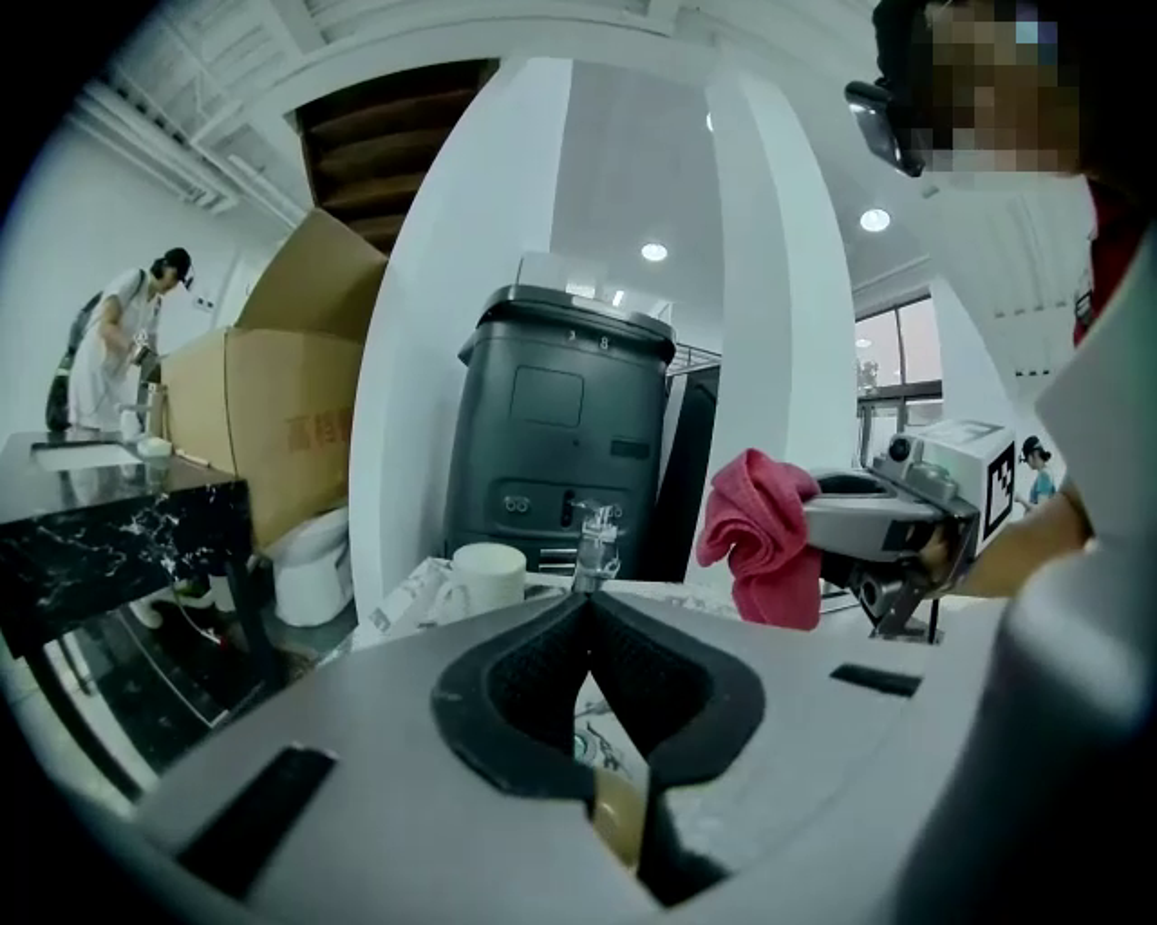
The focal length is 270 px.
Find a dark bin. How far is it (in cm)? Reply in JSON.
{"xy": [561, 434], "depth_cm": 61.0}
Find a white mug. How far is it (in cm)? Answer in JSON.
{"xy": [487, 580], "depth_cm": 25.5}
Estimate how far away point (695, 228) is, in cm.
257.3
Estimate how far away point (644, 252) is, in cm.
303.7
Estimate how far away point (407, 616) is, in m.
0.240
